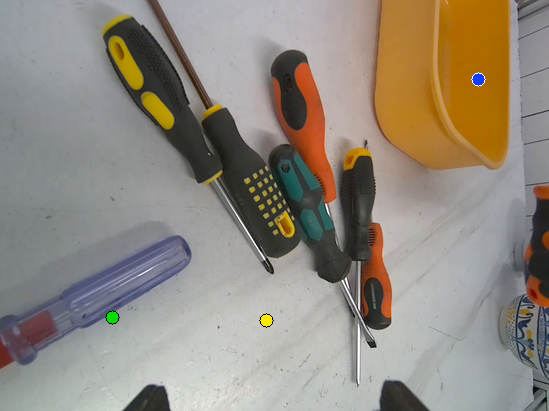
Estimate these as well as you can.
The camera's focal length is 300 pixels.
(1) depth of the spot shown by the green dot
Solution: 14.5 cm.
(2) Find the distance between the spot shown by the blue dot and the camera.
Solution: 38.5 cm.
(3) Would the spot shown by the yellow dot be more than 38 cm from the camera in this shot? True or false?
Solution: False.
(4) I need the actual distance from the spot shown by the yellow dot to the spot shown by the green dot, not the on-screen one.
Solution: 9.8 cm.
